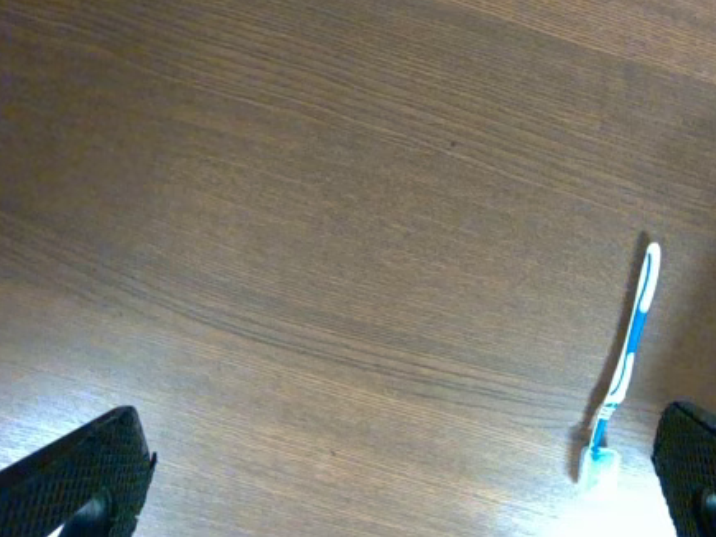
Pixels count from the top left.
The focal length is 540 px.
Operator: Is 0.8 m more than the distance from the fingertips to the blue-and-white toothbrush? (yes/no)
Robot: yes
